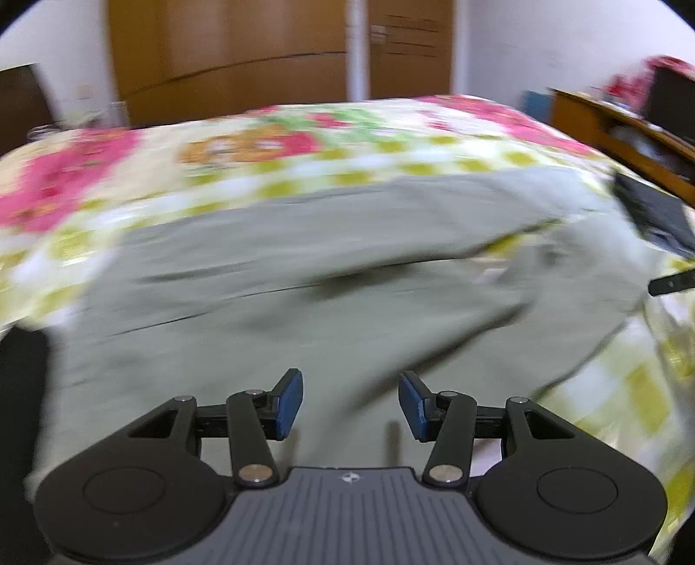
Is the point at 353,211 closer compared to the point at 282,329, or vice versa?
the point at 282,329

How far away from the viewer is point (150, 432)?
0.075 meters

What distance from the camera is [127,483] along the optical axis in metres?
0.047

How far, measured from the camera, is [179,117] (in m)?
1.719

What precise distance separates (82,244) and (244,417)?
1.546 feet

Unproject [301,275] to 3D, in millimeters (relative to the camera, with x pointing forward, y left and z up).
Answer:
(277, 43, 23)

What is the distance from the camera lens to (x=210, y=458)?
163mm

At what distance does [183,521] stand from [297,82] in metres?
2.385

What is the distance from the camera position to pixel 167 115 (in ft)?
5.498

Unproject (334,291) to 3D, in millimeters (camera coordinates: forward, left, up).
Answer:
(266, 14, 9)

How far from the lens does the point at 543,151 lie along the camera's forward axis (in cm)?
59.6

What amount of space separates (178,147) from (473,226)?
786 millimetres

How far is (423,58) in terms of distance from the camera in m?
2.288

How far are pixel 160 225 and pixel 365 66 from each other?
271.0 cm

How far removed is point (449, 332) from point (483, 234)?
16.1 cm

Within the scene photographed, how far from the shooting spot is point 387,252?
29.7cm

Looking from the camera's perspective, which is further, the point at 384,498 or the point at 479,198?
the point at 479,198

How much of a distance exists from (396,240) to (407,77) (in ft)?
9.510

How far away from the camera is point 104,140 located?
784mm

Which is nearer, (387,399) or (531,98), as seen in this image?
(387,399)

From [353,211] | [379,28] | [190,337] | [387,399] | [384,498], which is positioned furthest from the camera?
[379,28]

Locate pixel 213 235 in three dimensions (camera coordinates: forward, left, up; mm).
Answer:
(347, 159, 77)

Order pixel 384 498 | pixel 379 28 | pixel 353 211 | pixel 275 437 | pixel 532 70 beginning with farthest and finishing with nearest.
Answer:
1. pixel 379 28
2. pixel 532 70
3. pixel 353 211
4. pixel 275 437
5. pixel 384 498
